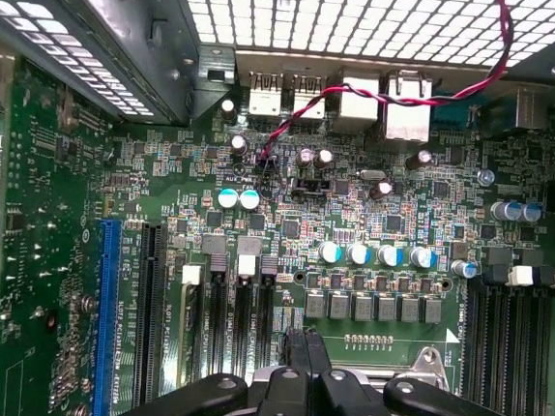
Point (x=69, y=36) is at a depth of 85 mm.
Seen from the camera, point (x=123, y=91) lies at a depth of 125 mm.
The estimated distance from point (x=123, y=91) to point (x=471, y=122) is 146 mm.
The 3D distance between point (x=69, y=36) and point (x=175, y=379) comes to 136 mm.
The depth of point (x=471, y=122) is 173 mm.
